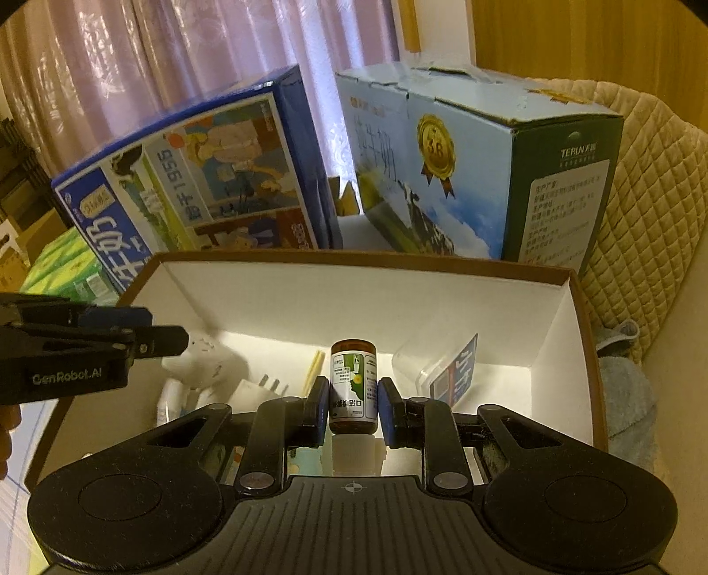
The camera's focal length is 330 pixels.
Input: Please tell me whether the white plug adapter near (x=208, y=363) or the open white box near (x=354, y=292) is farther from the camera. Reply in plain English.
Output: Of the white plug adapter near (x=208, y=363) and the open white box near (x=354, y=292), the more distant from the viewpoint is the white plug adapter.
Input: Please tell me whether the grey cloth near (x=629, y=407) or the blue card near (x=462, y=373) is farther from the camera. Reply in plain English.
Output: Of the grey cloth near (x=629, y=407) and the blue card near (x=462, y=373), the more distant from the viewpoint is the grey cloth.
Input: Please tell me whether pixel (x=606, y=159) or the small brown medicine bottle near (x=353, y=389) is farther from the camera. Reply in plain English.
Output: Of pixel (x=606, y=159) and the small brown medicine bottle near (x=353, y=389), the more distant from the viewpoint is pixel (x=606, y=159).
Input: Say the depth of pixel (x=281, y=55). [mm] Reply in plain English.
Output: Pixel (x=281, y=55) sits 820 millimeters from the camera.
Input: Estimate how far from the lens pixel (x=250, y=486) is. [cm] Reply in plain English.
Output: The estimated depth of pixel (x=250, y=486) from the camera is 5.5 centimeters.
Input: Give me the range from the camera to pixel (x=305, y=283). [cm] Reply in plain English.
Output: In camera coordinates, pixel (x=305, y=283) has a depth of 23.1 centimeters.
